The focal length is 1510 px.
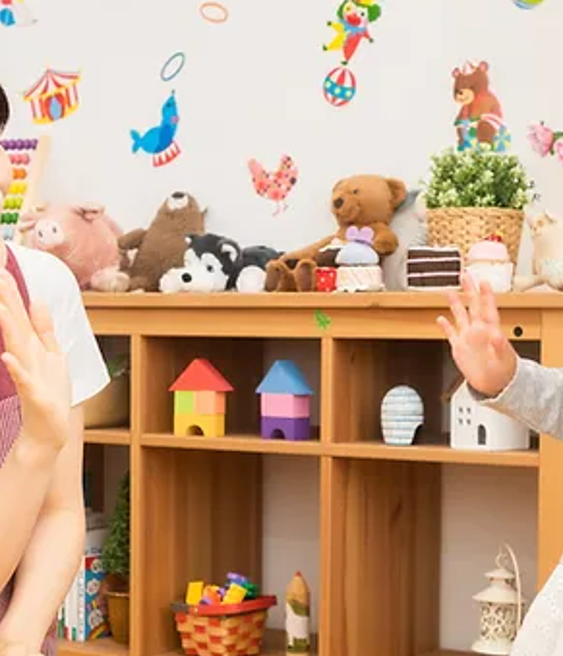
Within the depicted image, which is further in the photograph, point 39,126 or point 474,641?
point 39,126

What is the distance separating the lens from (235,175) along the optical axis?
2796mm

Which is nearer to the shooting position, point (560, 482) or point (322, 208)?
point (560, 482)

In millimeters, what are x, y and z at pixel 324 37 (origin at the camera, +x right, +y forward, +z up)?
(75, 2698, 511)

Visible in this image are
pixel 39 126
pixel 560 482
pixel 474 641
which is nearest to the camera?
pixel 560 482

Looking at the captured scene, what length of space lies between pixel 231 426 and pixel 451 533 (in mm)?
426

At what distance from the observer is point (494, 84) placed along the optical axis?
8.27 feet

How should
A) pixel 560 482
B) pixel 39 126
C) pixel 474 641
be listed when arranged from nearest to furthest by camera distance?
1. pixel 560 482
2. pixel 474 641
3. pixel 39 126

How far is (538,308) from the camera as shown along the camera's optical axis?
2.11 meters

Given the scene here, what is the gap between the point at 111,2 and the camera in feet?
9.72

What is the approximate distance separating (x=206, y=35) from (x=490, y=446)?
1051mm

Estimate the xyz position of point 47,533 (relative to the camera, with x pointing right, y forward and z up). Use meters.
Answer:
(-0.25, 1.61, -0.22)

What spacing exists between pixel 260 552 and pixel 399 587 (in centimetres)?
37

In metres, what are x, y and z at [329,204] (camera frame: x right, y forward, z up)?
(0.09, 2.67, 0.22)

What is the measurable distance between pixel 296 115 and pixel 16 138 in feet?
2.16

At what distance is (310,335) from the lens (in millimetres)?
2313

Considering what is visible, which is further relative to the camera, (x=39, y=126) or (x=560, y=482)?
(x=39, y=126)

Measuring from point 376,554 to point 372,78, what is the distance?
83 cm

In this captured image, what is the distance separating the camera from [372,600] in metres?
2.37

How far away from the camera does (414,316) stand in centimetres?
222

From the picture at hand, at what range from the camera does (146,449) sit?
2.50 m

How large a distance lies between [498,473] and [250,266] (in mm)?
549

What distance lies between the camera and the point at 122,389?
106 inches
